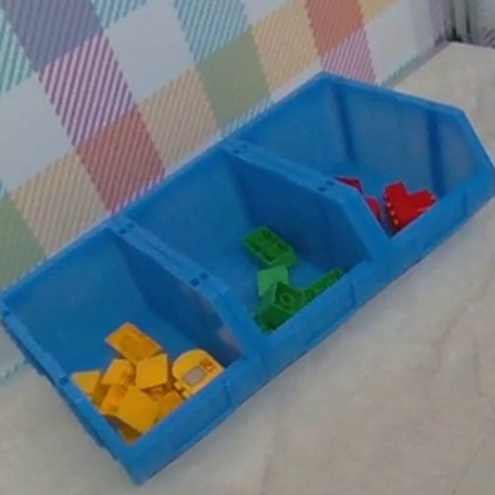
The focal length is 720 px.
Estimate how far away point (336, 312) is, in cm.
66.7
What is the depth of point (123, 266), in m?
0.76
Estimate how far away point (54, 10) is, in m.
0.70
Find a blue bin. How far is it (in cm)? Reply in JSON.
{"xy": [169, 268], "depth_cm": 66.2}
